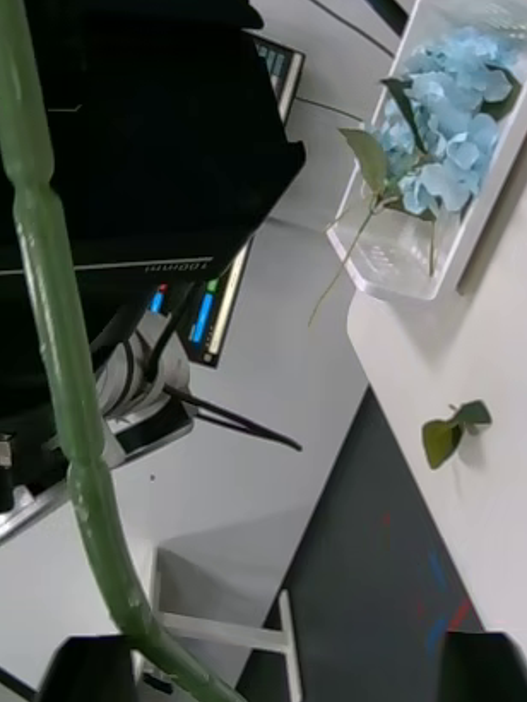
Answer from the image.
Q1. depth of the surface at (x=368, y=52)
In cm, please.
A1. 230.6 cm.

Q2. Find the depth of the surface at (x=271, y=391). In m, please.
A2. 2.910 m.

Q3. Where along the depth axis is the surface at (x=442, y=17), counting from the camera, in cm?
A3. 87.1 cm.

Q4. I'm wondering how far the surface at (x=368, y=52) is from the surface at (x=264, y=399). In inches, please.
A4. 57.1 in.

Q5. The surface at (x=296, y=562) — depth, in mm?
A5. 3371 mm.

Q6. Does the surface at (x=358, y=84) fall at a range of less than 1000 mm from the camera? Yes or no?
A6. No.

